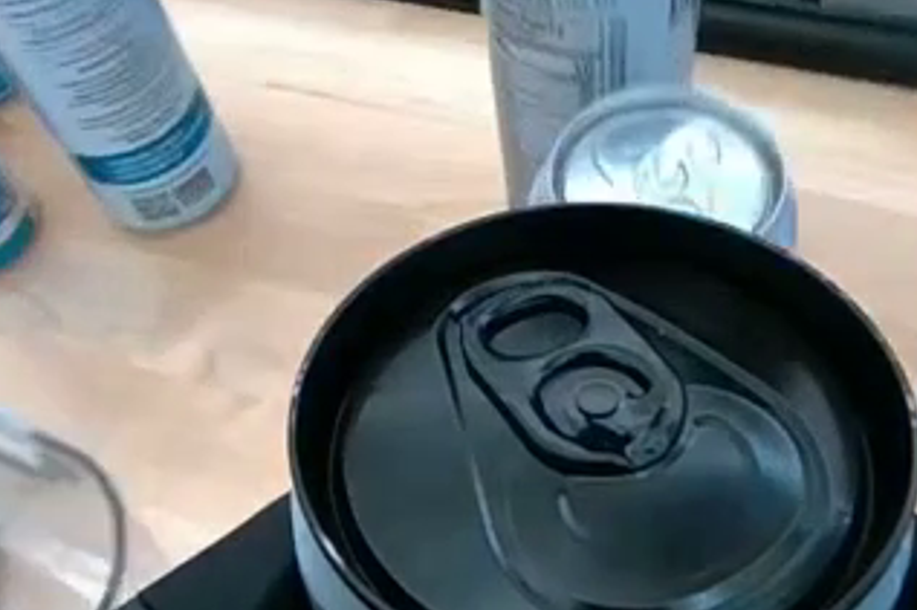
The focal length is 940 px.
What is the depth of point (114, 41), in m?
0.302
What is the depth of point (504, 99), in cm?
26.3
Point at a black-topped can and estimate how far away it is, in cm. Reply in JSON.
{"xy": [603, 481], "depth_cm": 8.0}
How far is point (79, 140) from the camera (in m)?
0.330
